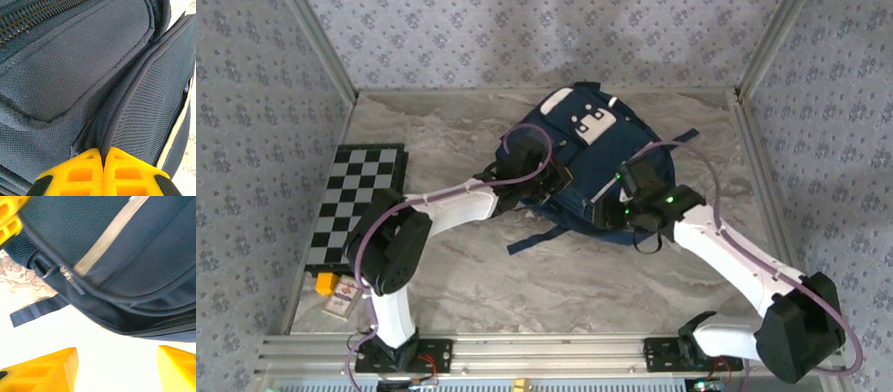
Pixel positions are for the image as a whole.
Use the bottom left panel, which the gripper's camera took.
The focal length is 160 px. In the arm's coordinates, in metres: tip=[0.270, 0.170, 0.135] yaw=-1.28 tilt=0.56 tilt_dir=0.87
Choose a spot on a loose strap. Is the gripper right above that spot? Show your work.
Loose strap: at (34, 312)
Spot straight below the gripper: (147, 322)
Error right in the picture: about -0.183 m
Error up in the picture: about 0.011 m
Picture right, in the arm's axes = (cos(yaw), sin(yaw)) = (cos(-1.28), sin(-1.28)) = (0.287, -0.958)
Picture up, in the arm's axes = (-sin(yaw), cos(yaw)) = (0.958, 0.287)
Move = error right * picture right + error up * picture up = -0.183 * (0.287, -0.958) + 0.011 * (0.958, 0.287) = (-0.042, 0.178) m
New position = tip + move = (0.270, 0.170) + (-0.042, 0.178) = (0.228, 0.348) m
Length of the move = sqrt((-0.042)^2 + 0.178^2) = 0.183 m
Lined up (within 0.02 m)? 0.183 >= 0.02, so no
